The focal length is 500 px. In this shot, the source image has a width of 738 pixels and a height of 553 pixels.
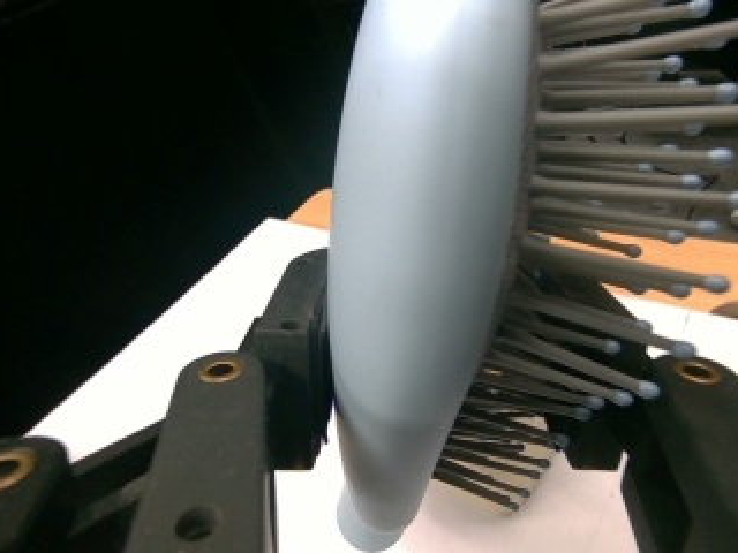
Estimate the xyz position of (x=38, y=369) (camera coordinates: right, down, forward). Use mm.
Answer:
(-678, 192, 1050)

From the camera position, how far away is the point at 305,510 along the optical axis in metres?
0.348

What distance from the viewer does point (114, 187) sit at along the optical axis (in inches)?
43.69

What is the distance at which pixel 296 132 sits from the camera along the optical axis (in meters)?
1.481

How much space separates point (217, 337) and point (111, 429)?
0.129 metres

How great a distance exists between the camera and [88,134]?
105.0 cm

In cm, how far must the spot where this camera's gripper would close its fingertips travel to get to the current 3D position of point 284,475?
30.9

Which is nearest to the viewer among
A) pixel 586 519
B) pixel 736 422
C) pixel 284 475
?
pixel 736 422

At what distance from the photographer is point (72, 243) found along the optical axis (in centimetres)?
106.3

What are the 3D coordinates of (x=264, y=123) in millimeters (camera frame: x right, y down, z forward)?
(-287, -422, 1389)

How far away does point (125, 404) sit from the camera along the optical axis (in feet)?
1.678

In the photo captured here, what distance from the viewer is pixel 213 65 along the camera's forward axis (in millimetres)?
1241

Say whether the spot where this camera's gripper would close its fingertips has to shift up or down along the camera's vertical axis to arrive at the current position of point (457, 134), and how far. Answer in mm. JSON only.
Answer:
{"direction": "up", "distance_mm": 20}

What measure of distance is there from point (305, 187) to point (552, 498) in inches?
53.26

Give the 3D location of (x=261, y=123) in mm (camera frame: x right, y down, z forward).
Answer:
(-292, -421, 1385)

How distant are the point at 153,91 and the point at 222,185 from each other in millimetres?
277

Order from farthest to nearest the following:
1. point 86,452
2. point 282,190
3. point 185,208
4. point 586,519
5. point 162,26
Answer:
point 282,190 → point 185,208 → point 162,26 → point 86,452 → point 586,519

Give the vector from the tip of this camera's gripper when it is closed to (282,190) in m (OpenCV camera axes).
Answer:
(-0.265, -0.260, 1.369)

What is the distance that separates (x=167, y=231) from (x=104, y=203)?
157mm

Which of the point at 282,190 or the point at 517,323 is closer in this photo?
the point at 517,323

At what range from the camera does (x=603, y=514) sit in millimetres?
275

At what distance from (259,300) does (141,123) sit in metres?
0.787

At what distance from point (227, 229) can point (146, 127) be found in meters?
0.320

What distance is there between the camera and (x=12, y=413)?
1030 millimetres

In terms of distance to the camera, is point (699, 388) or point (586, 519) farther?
point (586, 519)

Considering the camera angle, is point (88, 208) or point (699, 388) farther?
point (88, 208)

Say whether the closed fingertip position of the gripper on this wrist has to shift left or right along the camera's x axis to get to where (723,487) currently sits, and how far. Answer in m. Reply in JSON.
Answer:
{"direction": "right", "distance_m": 0.023}
